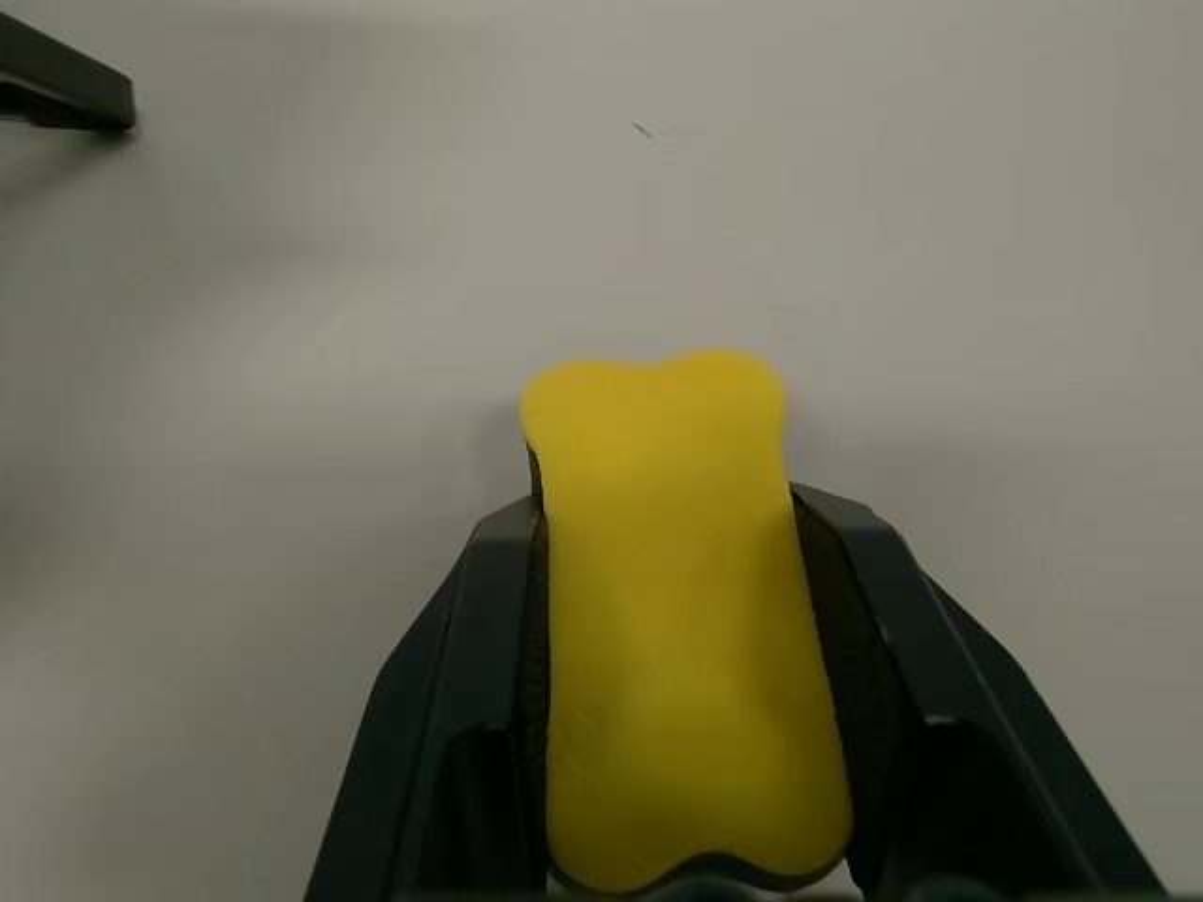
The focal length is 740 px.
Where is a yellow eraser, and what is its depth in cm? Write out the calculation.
Location: (677, 641)
Edge pixels: (670, 360), (702, 853)
Size in the image = sqrt((702 - 670)^2 + (853 - 360)^2) = 494 px
Real size ≈ 6.0 cm
Depth = focal length * real size / size in the image = 740 * 6.0 / 494 = 9.0 cm
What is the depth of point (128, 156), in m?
0.136
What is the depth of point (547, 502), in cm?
9.0
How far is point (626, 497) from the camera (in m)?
0.091
